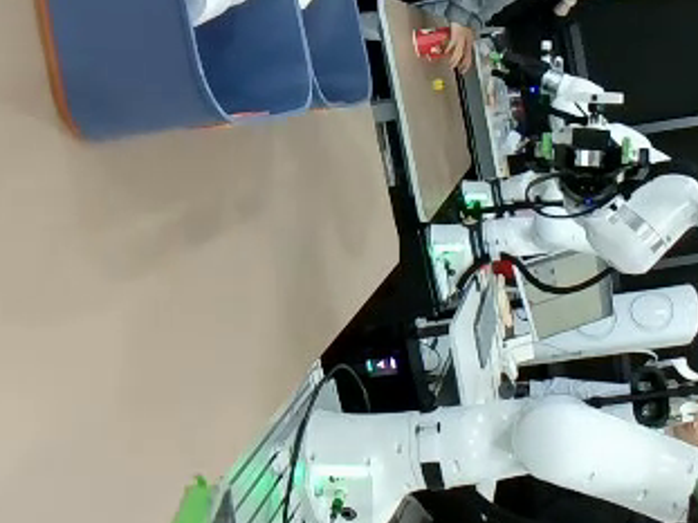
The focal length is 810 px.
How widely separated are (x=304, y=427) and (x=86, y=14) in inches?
28.82

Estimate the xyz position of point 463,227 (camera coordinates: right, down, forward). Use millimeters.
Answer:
(308, -92, 2184)

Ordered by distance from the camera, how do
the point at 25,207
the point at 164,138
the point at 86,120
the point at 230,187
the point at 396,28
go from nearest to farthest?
the point at 25,207 → the point at 86,120 → the point at 164,138 → the point at 230,187 → the point at 396,28

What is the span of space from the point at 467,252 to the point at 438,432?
1.163 metres

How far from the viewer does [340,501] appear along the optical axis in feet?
3.431

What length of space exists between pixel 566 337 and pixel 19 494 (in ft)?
9.901

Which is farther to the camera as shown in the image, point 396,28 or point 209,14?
point 396,28

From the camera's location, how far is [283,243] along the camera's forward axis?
758mm

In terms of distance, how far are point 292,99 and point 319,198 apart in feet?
0.969

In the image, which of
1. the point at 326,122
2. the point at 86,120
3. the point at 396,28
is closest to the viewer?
the point at 86,120

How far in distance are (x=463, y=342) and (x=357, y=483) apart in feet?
3.996

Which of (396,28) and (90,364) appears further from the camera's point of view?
(396,28)

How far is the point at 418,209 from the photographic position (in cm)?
201.8

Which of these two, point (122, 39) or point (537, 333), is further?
point (537, 333)

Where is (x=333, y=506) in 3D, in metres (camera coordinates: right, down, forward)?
(-0.024, 0.321, 1.041)

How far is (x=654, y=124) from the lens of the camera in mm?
4079

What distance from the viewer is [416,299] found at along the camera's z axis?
2075 mm

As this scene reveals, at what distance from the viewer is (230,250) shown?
2.108ft

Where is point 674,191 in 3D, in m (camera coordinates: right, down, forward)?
(0.440, -0.096, 1.042)

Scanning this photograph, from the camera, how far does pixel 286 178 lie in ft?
2.575

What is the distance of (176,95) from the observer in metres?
0.418

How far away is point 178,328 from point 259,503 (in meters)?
0.444

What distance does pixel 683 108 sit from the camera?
13.164ft
